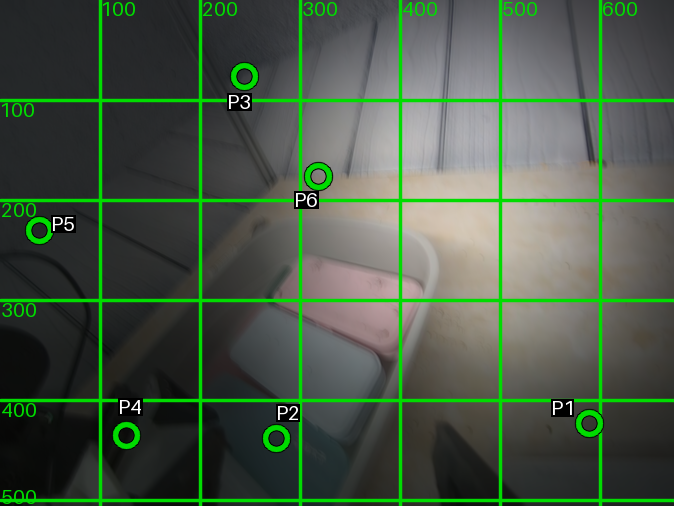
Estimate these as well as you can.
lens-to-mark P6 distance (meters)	0.730
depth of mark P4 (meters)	0.224
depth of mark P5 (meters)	0.505
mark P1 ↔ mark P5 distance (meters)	0.822
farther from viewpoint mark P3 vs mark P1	mark P3
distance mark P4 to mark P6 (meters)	0.612
